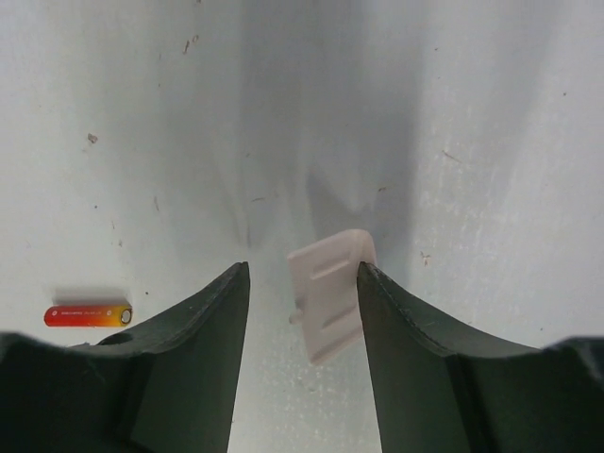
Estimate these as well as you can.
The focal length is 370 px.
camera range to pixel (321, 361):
6.7 in
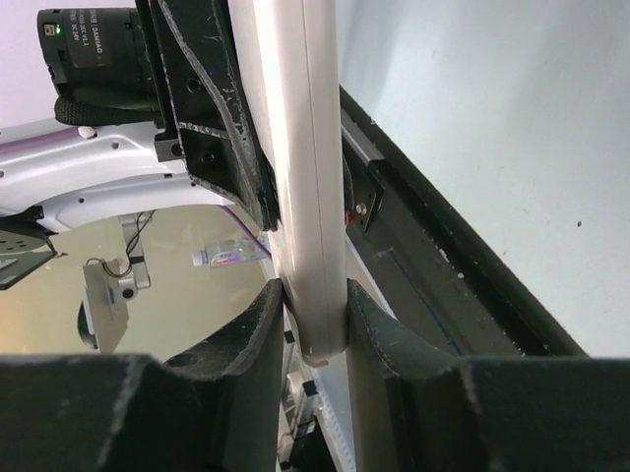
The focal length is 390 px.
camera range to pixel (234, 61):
5.0 in
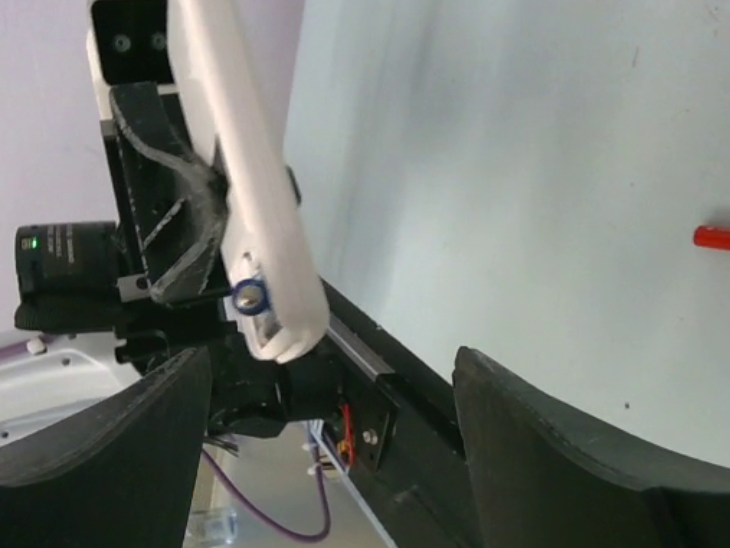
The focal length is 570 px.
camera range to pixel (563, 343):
13.4 in
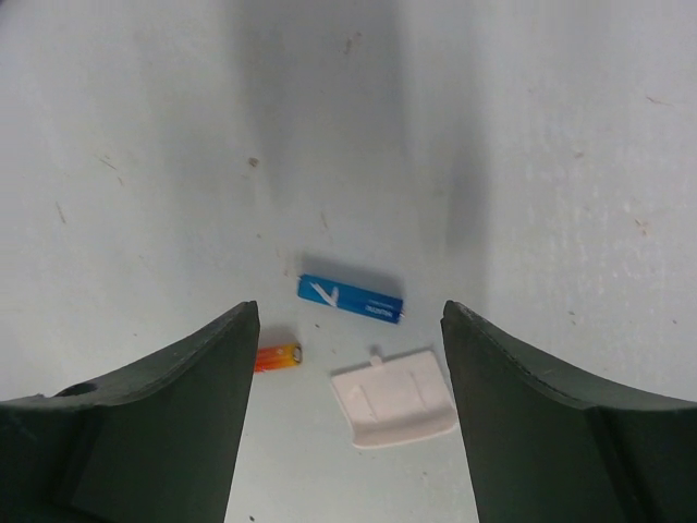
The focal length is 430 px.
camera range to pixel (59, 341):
8.9 in
